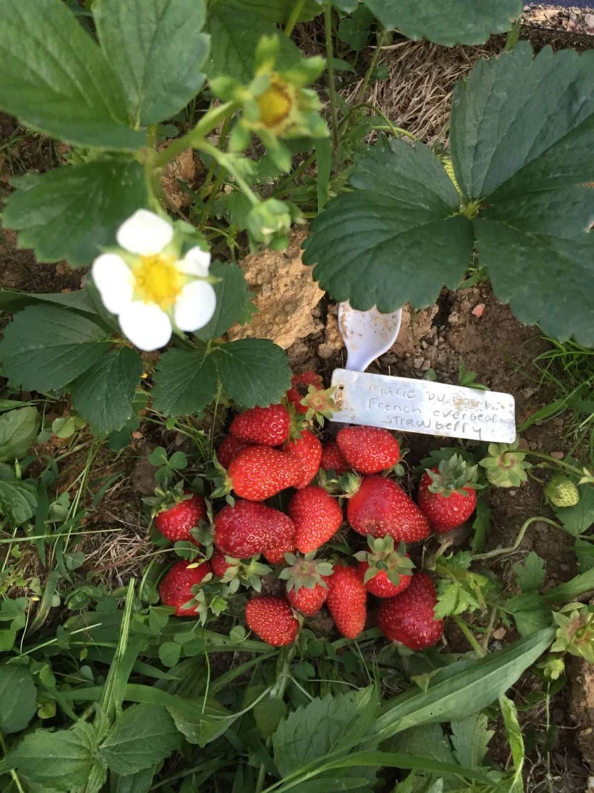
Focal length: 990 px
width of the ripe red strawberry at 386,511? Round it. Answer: around 0.02 metres
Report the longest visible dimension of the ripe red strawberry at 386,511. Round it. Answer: around 0.03 metres
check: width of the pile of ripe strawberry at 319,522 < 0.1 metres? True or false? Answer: false
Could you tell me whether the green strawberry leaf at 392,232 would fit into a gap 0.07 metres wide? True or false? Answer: true
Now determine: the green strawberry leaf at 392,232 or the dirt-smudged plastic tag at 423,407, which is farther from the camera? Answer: the dirt-smudged plastic tag
